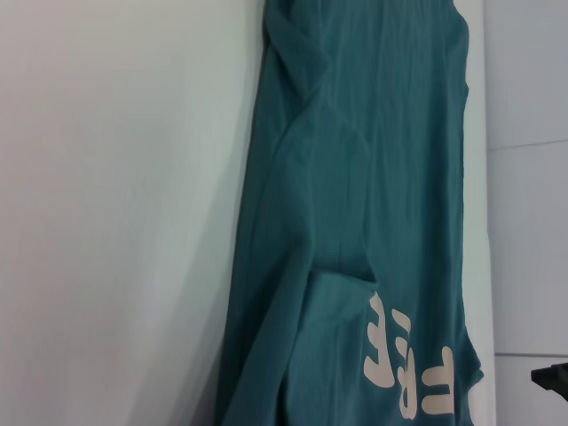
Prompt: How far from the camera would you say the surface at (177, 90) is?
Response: 170 mm

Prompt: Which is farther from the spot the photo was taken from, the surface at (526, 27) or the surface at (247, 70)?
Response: The surface at (526, 27)

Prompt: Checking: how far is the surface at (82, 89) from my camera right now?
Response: 135 mm

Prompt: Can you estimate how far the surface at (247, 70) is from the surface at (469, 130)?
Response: 669 mm

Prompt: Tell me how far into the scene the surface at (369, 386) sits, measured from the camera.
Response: 296 mm

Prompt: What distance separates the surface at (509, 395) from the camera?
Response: 862 mm

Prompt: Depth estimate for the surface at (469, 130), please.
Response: 808 mm

